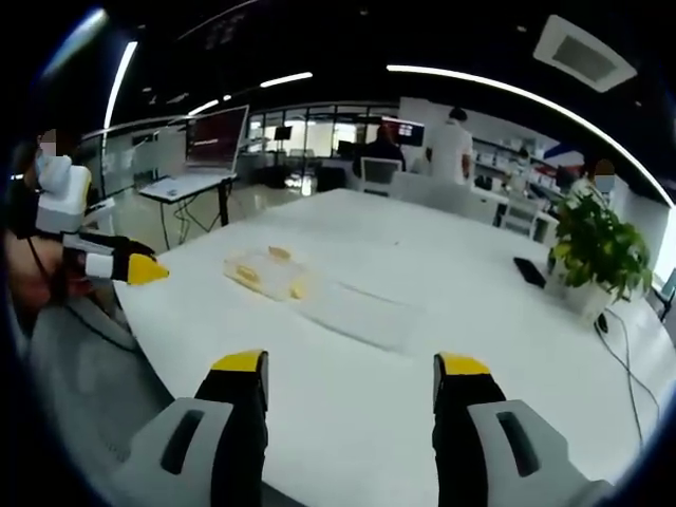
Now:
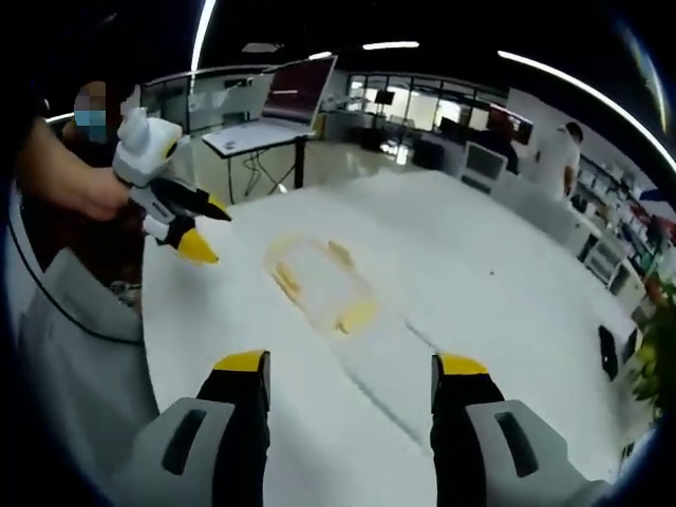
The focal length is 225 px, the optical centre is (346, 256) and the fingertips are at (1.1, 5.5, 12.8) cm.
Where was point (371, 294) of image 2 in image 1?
[309, 273]
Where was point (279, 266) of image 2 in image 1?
[237, 267]
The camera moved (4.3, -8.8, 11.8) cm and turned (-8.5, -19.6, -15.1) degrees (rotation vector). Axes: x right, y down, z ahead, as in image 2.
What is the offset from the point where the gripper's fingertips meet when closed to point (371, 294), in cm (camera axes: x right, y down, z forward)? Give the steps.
Same point in image 1: (309, 273)
Lens distortion: small
Corrected for the turn = (309, 273) rotated by (8.5, 19.6, 15.1) degrees = (387, 240)
Disparity in y = 240 - 294 = -54 px
Pixels from centre = 240 - 256 = -16 px
Depth = (focal length × move down - pixels from centre × move ahead) / disparity = (225 × (-8.8) - (-16) × 11.8) / (-54) = (-1980 - (-188.8)) / (-54) = -1791.2 / (-54) = 33.2 cm
Right of the camera = (x - centre x) × depth / focal length = (371 - 346) × 33.2 / 225 = 3.7 cm
Down from the camera = (y - centre y) × depth / focal length = (294 - 256) × 33.2 / 225 = 5.6 cm
Offset = (right, down, depth) - fingertips = (3.7, 5.6, 33.2) - (1.1, 5.5, 12.8) = (2.6, 0.1, 20.4) cm
Between the fingers? no
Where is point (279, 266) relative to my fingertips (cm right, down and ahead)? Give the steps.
Same point in image 1: (237, 267)
Lens distortion: too large to triangulate
Depth by eye ≈ 30.9 cm
Right of the camera ≈ -9.6 cm
Down from the camera ≈ 1.4 cm
Offset = (right, down, depth) - fingertips = (-9.6, 1.4, 30.9) - (1.1, 5.5, 12.8) = (-10.7, -4.1, 18.1) cm
Between the fingers? no
